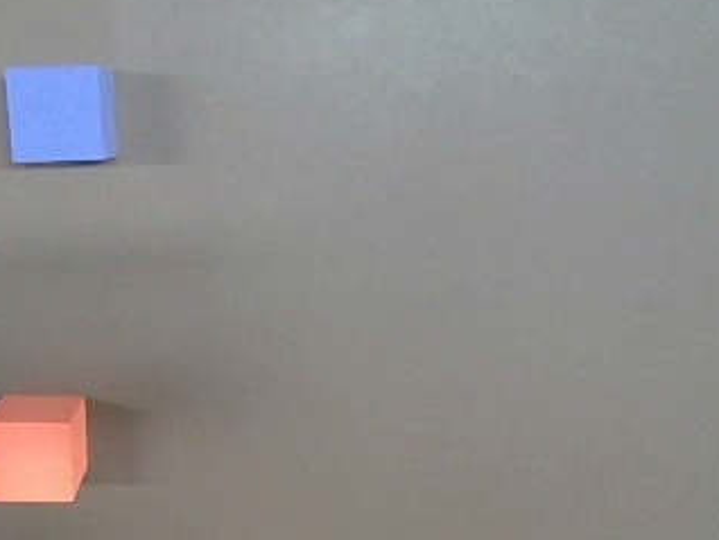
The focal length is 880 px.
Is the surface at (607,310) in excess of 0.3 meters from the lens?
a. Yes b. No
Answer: a
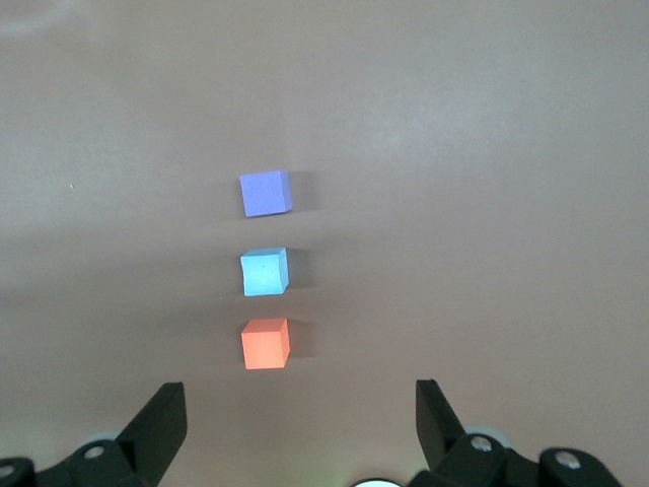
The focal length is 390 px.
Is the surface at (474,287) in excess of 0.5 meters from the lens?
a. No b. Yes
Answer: b
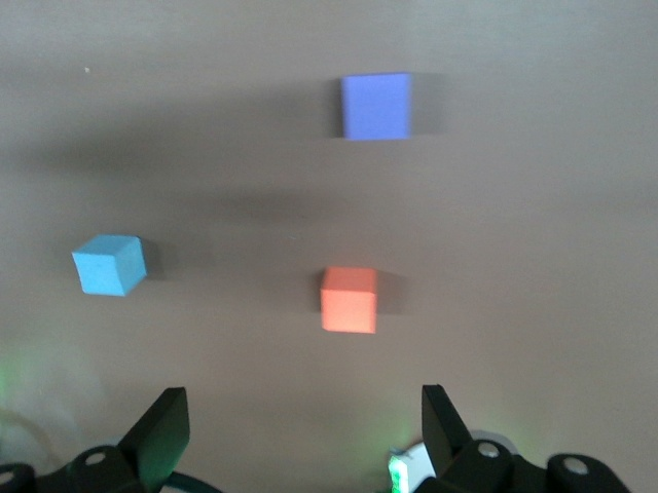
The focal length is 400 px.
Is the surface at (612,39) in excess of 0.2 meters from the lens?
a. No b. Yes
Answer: b
